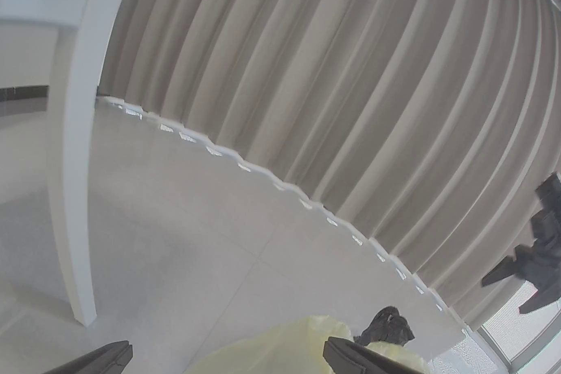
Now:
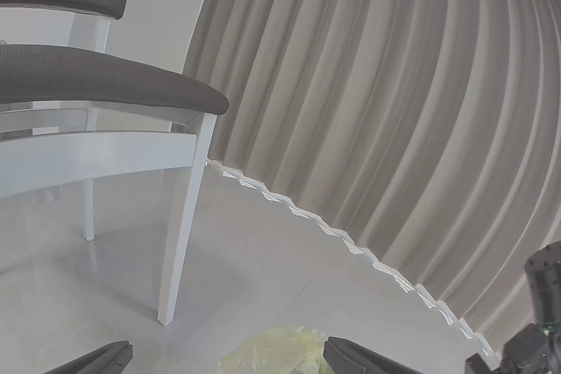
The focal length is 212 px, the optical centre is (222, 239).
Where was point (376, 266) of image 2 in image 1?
[330, 220]
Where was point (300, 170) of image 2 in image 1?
[248, 121]
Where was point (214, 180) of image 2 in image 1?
[150, 134]
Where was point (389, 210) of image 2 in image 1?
[344, 165]
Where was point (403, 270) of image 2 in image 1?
[357, 223]
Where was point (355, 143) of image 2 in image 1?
[310, 93]
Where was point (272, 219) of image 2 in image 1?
[219, 174]
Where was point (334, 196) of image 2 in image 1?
[285, 149]
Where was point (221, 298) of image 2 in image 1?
[163, 274]
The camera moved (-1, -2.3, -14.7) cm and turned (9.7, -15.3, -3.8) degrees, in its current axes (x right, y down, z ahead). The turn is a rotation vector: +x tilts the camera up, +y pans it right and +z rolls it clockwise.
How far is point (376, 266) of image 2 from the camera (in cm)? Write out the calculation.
Match in image 1: (330, 220)
Lens distortion: too large to triangulate
Depth by eye ≈ 101.5 cm
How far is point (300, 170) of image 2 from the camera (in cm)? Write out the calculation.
Match in image 1: (248, 121)
Lens distortion: too large to triangulate
Depth by eye ≈ 130.2 cm
